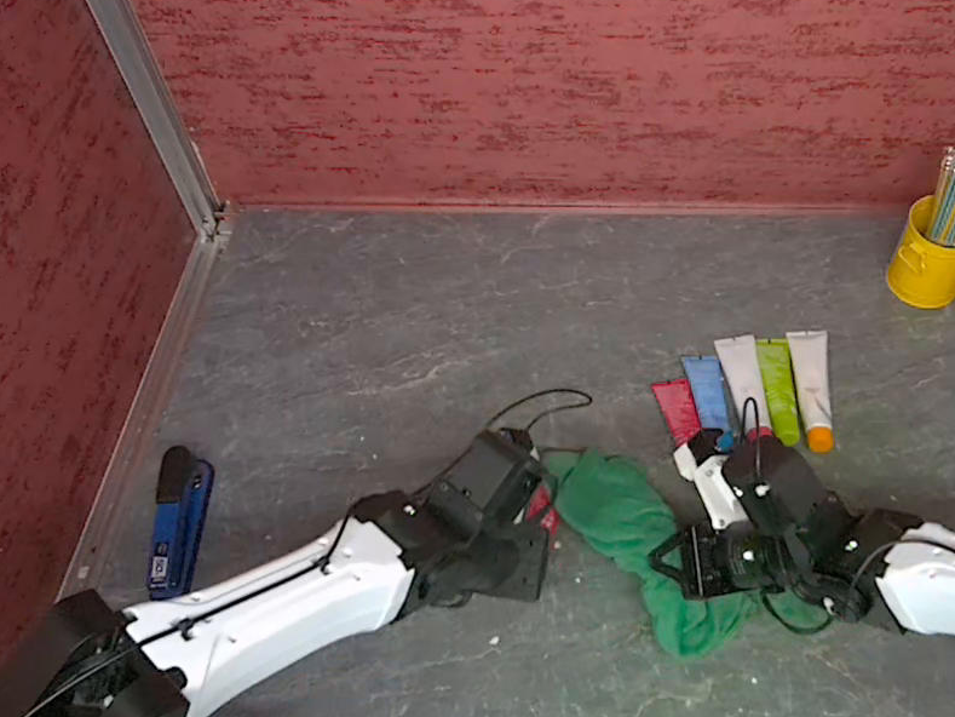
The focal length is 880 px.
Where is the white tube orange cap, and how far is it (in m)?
(809, 353), 1.078 m
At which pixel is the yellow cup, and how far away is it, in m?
(925, 271), 1.081 m
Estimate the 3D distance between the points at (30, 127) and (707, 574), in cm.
79.4
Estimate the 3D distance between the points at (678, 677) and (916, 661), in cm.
23.4
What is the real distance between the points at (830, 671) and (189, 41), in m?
1.002
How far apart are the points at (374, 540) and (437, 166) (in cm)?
71.1
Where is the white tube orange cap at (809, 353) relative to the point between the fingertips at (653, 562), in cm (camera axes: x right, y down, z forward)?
20.9, -19.2, 21.6
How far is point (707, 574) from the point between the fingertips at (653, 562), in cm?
10.4
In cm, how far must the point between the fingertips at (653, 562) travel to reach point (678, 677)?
10.8
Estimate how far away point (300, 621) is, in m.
0.519
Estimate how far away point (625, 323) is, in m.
1.121
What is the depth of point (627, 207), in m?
1.268
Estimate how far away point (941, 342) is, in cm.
110.1
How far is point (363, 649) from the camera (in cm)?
86.1
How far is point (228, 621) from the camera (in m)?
0.487
